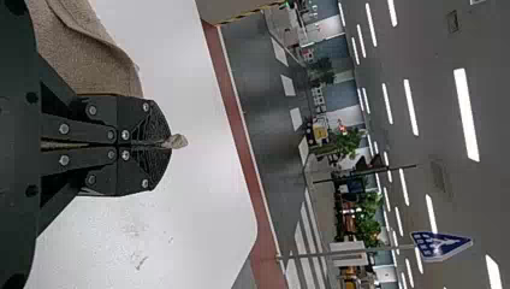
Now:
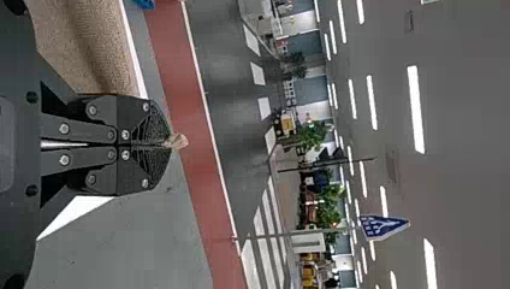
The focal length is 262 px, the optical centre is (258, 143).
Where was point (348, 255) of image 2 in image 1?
[390, 266]
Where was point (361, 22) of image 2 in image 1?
[394, 24]
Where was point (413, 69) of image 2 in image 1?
[460, 72]
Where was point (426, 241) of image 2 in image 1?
[488, 258]
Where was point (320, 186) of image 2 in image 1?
[355, 193]
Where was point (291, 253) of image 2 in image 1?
[332, 267]
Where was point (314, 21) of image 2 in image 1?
[339, 25]
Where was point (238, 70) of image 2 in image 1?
[269, 81]
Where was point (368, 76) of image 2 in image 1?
[405, 80]
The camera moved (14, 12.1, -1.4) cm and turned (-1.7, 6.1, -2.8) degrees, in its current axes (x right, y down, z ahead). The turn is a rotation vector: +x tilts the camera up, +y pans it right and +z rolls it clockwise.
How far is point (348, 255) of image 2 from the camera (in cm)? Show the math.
In image 1: (390, 266)
Lens distortion: small
With the camera's turn undone = (390, 266) rotated by (1.7, -6.1, 2.8) degrees = (350, 257)
Shift in x = 350 - 348 = 2 px, too small to triangulate
Depth by eye ≈ 1357.1 cm
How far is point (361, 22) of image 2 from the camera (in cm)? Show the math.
In image 1: (394, 24)
Lens distortion: small
With the camera's turn undone = (394, 24) rotated by (1.7, -6.1, 2.8) degrees = (367, 27)
Shift in x = 367 - 361 = 6 px, too small to triangulate
Depth by eye ≈ 585.7 cm
